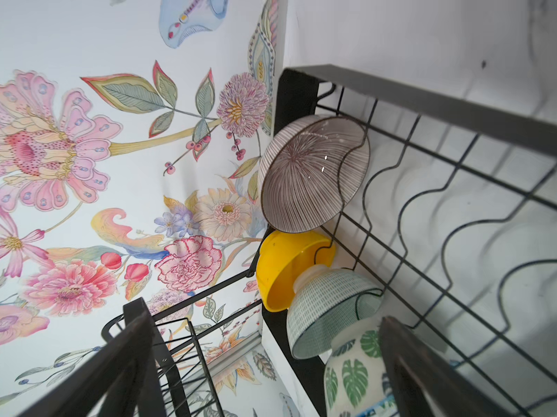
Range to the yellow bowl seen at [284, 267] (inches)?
The range from the camera to the yellow bowl seen at [284, 267] is 9.9in.

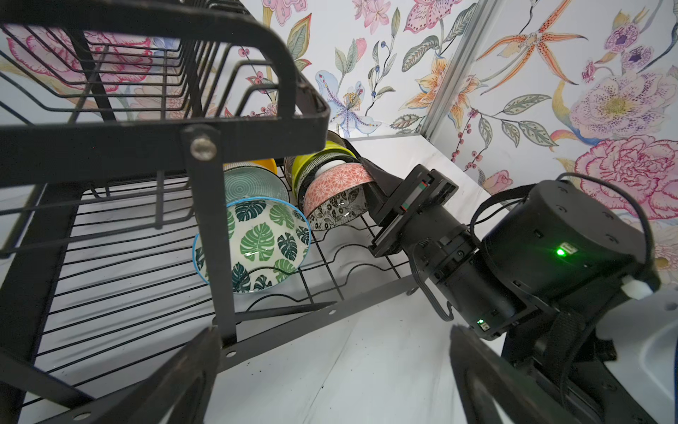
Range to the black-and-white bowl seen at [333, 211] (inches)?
The range from the camera to the black-and-white bowl seen at [333, 211] is 12.2in.

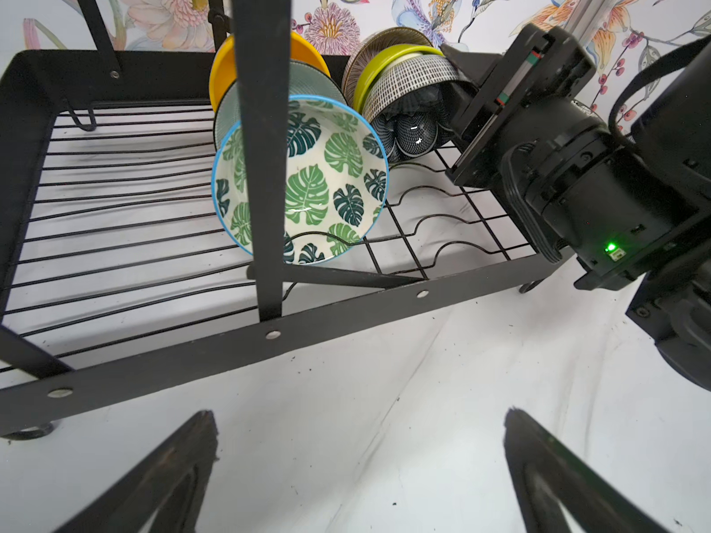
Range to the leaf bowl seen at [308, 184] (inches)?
The range from the camera to the leaf bowl seen at [308, 184] is 10.0in.

